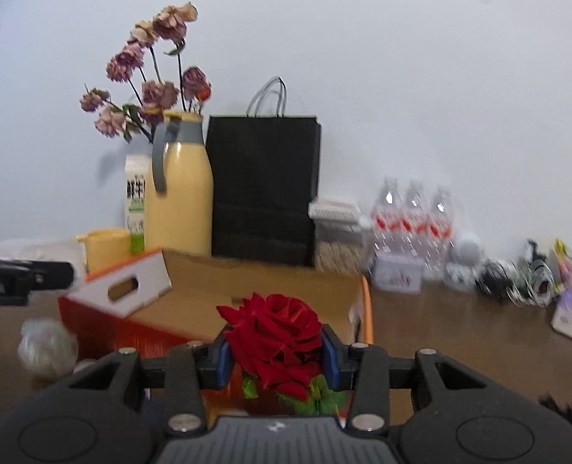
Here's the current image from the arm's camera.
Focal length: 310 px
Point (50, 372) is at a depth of 0.216 m.
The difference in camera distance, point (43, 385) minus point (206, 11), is -0.499 m.
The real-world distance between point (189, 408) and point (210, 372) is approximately 0.031 m.
